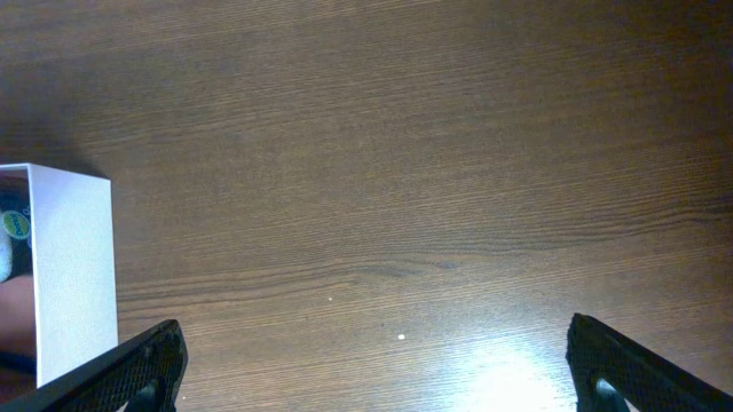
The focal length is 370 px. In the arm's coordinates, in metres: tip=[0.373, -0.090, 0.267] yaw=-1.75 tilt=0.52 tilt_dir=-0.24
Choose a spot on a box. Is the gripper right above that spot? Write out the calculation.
Box: at (70, 195)
Going straight down, the gripper lands at: (355, 264)
Gap right in the image: about -0.243 m
Gap up in the image: about 0.061 m
Image right, in the arm's axes = (cos(yaw), sin(yaw)) = (cos(-1.75), sin(-1.75)) = (-0.178, -0.984)
Image up, in the arm's axes = (-sin(yaw), cos(yaw)) = (0.984, -0.178)
Move = gap right * image right + gap up * image up = -0.243 * (-0.178, -0.984) + 0.061 * (0.984, -0.178) = (0.103, 0.228) m
Target = tip + move = (0.373, -0.090) + (0.103, 0.228) = (0.476, 0.138) m
Length of the move = sqrt(0.103^2 + 0.228^2) = 0.250 m
Lined up (within 0.02 m)? 0.250 >= 0.02, so no
